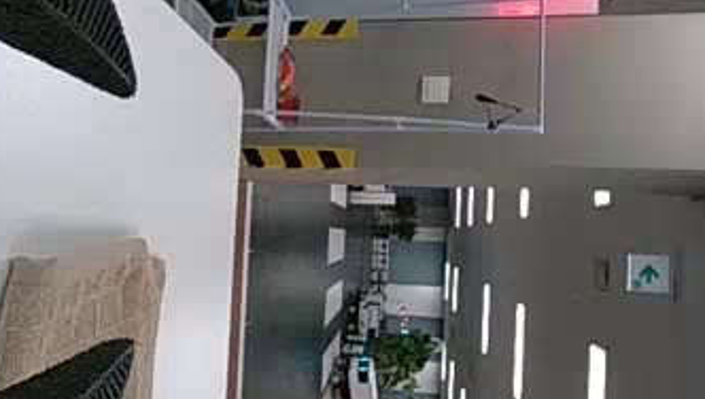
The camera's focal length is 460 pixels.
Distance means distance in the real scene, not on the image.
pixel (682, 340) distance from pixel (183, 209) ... 11 feet.
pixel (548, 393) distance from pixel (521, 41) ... 14 feet.
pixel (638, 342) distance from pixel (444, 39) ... 8 feet.
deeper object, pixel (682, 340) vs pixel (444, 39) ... Pixel (682, 340).
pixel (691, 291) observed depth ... 9 feet.
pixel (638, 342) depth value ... 11 feet.
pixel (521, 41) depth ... 7 feet.
